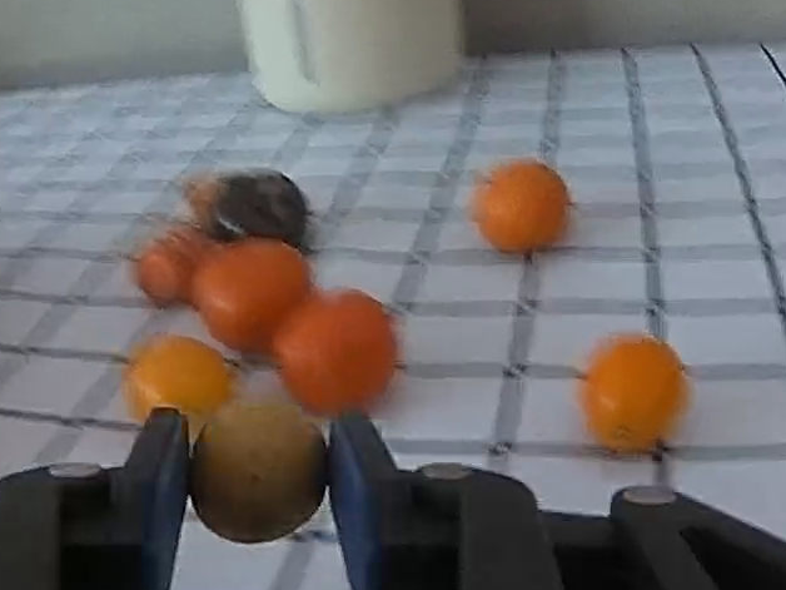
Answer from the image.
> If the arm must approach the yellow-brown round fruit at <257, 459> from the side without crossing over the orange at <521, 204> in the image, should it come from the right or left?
Left
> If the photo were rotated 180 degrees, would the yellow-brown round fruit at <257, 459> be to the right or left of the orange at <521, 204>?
Right
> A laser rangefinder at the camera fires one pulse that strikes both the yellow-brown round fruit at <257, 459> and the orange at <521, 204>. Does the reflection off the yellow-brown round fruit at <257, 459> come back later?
No
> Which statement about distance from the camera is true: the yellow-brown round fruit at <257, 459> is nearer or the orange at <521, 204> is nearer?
The yellow-brown round fruit is nearer
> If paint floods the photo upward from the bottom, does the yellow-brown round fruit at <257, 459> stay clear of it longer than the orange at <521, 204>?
No
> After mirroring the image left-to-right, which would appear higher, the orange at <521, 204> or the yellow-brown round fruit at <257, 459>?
The orange
